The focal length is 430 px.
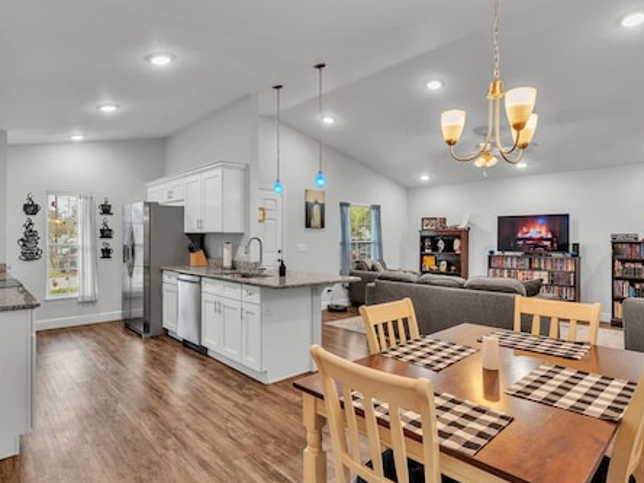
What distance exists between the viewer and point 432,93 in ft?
17.5

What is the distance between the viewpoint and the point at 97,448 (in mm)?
2510

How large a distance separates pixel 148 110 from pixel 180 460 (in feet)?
12.4

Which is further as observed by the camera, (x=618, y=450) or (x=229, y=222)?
(x=229, y=222)

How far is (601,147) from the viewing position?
21.2ft

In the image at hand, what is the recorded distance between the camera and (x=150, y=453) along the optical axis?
249 centimetres

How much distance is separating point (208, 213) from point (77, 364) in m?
2.11

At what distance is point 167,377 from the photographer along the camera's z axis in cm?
379

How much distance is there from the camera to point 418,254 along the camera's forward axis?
9287mm

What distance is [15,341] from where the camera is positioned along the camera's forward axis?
7.70 feet

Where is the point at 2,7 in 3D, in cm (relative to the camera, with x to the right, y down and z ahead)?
(-170, -124, 218)

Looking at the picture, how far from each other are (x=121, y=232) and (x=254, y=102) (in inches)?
118

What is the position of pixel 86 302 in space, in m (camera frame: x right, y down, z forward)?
(-3.39, 0.87, 5.91)

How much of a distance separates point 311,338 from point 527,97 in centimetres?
274

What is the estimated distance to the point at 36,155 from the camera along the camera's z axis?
217 inches

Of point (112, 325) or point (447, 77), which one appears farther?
point (112, 325)

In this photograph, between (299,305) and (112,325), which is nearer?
(299,305)

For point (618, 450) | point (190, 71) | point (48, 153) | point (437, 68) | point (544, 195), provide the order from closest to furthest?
point (618, 450) → point (190, 71) → point (437, 68) → point (48, 153) → point (544, 195)

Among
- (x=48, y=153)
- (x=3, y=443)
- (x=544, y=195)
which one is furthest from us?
(x=544, y=195)

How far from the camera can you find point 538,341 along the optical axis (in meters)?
2.28

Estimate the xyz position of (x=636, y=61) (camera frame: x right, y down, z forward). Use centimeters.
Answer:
(300, -173, 436)

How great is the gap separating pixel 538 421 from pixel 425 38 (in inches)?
131

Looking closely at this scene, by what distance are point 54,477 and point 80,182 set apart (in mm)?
4681
